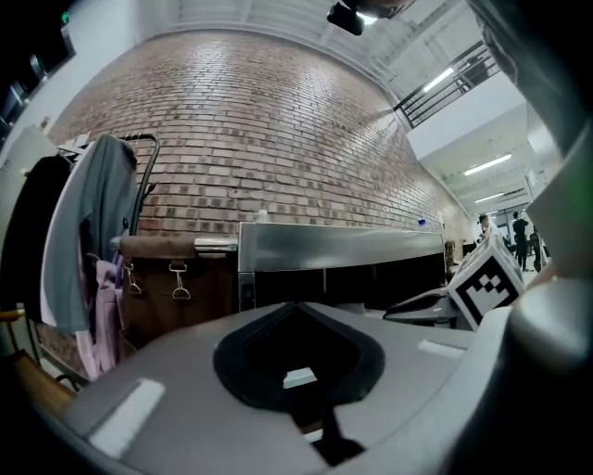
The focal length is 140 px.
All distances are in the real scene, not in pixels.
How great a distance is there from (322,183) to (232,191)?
55.3 centimetres

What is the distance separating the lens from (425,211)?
149.8 centimetres

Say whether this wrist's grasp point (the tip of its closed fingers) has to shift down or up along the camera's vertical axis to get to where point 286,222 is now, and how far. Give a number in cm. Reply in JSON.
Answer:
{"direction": "up", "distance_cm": 12.0}

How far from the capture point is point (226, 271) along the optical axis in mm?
226

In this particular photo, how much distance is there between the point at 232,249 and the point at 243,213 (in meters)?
0.490

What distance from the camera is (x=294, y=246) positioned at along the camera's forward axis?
0.736 feet

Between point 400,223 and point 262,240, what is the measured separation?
4.655 feet

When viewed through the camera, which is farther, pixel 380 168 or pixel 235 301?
pixel 380 168

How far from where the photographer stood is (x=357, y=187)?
0.986 metres

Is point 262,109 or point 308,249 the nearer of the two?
point 308,249

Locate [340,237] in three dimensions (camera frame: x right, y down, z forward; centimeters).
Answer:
(8.3, 0.6, 25.3)

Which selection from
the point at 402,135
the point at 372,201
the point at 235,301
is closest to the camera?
the point at 235,301

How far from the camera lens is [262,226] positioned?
0.704ft

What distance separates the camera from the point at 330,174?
90.5cm

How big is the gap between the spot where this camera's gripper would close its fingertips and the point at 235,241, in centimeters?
14.9

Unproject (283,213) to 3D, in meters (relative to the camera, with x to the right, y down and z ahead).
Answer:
(-0.068, -0.111, 0.732)

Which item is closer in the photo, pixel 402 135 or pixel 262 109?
pixel 262 109

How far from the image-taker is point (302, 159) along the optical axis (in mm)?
842

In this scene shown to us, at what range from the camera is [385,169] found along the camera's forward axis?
122.1 centimetres

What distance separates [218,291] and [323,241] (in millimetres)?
203

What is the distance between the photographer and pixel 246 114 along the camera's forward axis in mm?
747

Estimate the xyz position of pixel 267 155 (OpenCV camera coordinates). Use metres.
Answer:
(-0.169, -0.470, 0.753)

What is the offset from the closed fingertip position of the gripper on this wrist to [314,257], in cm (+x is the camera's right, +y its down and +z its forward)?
(2.3, -1.5, 12.2)

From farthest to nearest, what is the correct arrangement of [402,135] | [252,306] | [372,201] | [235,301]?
[402,135] > [372,201] > [235,301] > [252,306]

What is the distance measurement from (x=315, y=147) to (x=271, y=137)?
0.317 m

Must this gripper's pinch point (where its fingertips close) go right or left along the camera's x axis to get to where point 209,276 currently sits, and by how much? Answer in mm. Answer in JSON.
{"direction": "left", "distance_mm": 153}

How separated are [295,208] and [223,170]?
1.427ft
